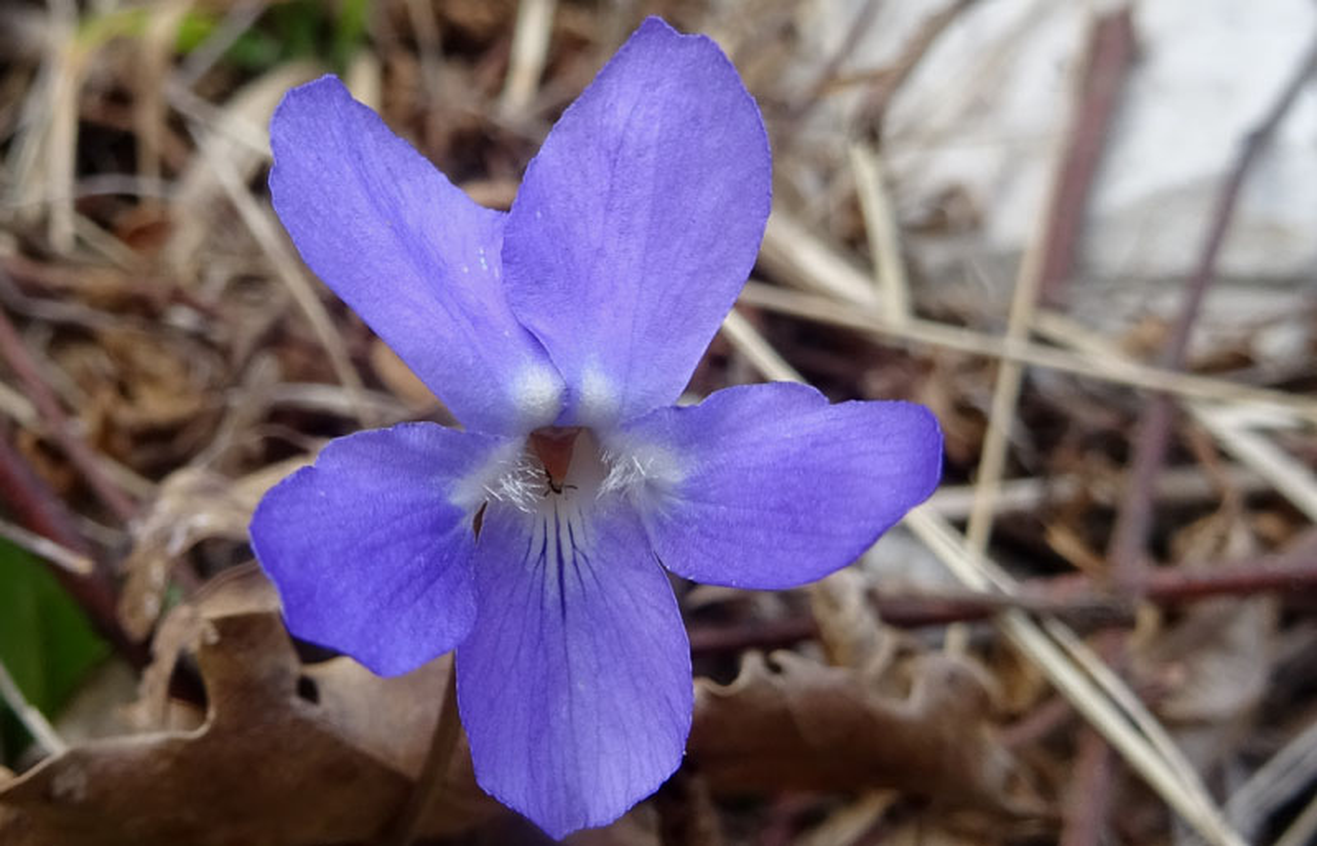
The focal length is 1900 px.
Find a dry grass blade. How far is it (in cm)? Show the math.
Position in the image: (287, 270)
Edge pixels: (201, 129), (372, 418)
Size in pixels = √((372 − 201)² + (418 − 129)²) = 336 px
Real size ≈ 1.5 cm
Distance from the camera = focal length × real size / size in pixels = 1900 × 1.5 / 336 = 8.5 cm
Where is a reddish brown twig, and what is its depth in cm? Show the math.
Position in the image: (1085, 145)
Edge pixels: (1049, 303), (1125, 7)
Size in pixels = √((1125 − 1049)² + (303 − 7)²) = 306 px
Real size ≈ 1.5 cm
Distance from the camera = focal length × real size / size in pixels = 1900 × 1.5 / 306 = 9.3 cm
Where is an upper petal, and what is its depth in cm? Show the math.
Position in the image: (639, 223)
Edge pixels: (583, 423), (688, 38)
Size in pixels = √((688 − 583)² + (423 − 38)²) = 399 px
Real size ≈ 1.1 cm
Distance from the camera = focal length × real size / size in pixels = 1900 × 1.1 / 399 = 5.2 cm
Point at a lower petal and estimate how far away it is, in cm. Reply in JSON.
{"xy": [573, 665], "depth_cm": 5.1}
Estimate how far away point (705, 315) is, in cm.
5.1
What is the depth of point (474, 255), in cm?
5.1
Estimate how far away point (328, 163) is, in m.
0.049
